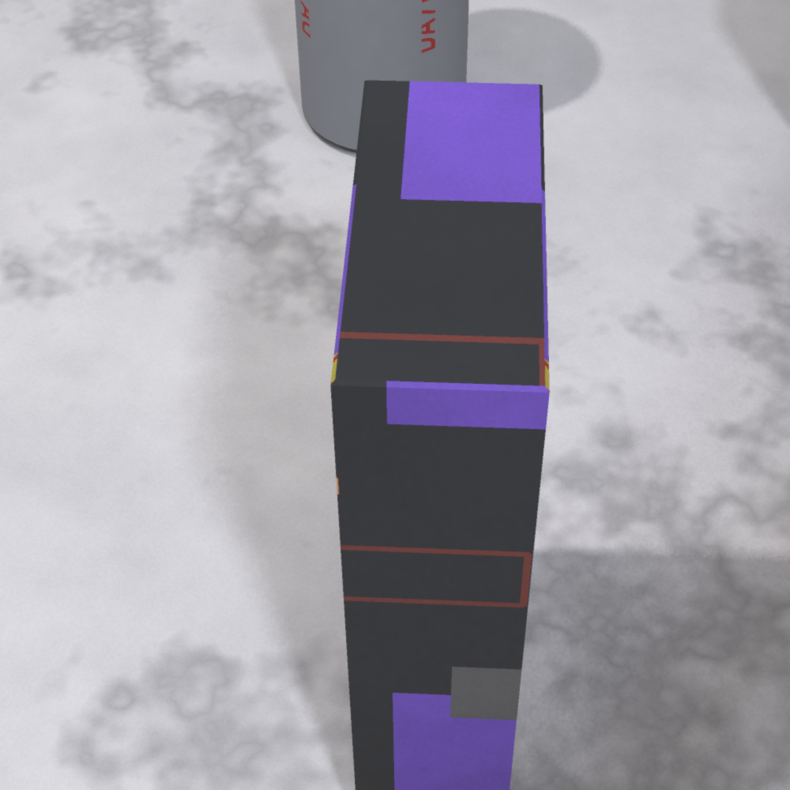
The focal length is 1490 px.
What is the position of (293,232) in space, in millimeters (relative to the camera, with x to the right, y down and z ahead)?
(-38, -61, 554)

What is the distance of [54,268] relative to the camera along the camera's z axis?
542 mm

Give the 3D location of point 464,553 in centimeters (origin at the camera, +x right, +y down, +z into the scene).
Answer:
(1.4, 3.2, 30.0)

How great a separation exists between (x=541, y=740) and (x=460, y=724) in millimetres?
69

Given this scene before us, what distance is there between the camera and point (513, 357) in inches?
10.53

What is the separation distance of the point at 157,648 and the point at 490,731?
0.403 feet

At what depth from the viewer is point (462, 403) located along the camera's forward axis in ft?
0.873

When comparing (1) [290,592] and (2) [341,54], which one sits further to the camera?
(2) [341,54]

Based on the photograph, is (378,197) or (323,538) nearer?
(378,197)

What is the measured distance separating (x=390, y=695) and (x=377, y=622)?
0.030 meters

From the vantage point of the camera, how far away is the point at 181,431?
0.488 metres

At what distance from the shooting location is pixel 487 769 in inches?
14.37

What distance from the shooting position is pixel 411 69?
551 millimetres

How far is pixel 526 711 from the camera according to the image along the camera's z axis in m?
0.417

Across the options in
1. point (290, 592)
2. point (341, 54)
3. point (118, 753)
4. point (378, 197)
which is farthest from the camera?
point (341, 54)

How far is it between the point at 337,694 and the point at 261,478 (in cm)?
8.3

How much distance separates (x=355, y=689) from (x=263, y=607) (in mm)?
106

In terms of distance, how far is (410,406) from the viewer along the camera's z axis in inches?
10.53

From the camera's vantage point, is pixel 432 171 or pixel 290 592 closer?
pixel 432 171

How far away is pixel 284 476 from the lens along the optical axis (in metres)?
0.475

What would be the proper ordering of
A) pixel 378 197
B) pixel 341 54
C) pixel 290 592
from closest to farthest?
pixel 378 197, pixel 290 592, pixel 341 54

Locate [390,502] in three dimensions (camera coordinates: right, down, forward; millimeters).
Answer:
(-1, 21, 288)

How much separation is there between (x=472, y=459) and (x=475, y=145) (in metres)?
0.071
